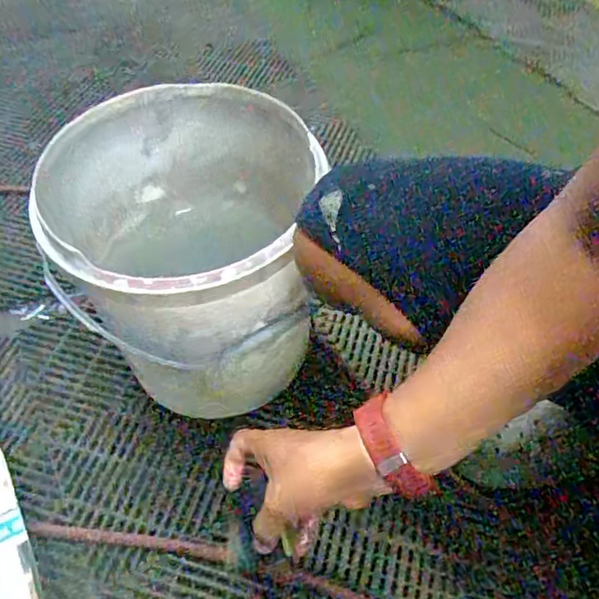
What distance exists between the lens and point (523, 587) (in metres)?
0.61

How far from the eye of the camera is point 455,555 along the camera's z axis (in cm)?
63.9

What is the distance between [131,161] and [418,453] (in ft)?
1.66

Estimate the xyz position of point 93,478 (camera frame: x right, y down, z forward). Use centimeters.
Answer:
(-25.5, 22.1, 69.9)

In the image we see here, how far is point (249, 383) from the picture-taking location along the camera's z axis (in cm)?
74.5

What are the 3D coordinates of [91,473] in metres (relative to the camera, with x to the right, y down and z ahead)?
(-0.258, 0.216, 0.703)

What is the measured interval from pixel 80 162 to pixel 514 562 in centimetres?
67.6

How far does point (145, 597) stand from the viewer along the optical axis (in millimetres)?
616

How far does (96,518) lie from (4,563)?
20.0 centimetres

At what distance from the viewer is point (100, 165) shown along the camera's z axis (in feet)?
2.27

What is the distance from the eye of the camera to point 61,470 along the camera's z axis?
2.312 ft

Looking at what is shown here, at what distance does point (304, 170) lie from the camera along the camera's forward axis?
2.687ft

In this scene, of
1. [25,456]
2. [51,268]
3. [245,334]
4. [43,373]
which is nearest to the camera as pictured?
[51,268]

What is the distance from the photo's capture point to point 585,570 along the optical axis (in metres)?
0.59

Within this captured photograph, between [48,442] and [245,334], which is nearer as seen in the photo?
[245,334]

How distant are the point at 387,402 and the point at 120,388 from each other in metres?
0.48

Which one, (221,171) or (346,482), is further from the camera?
(221,171)

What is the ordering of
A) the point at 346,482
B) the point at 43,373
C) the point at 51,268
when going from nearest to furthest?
the point at 346,482 → the point at 51,268 → the point at 43,373

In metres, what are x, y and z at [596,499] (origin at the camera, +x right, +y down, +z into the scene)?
(0.320, 0.216, 0.611)

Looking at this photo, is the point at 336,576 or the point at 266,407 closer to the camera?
the point at 336,576

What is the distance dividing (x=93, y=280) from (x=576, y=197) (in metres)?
0.39

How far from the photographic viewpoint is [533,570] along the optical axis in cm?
61.5

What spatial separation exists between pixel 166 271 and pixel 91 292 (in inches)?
13.54
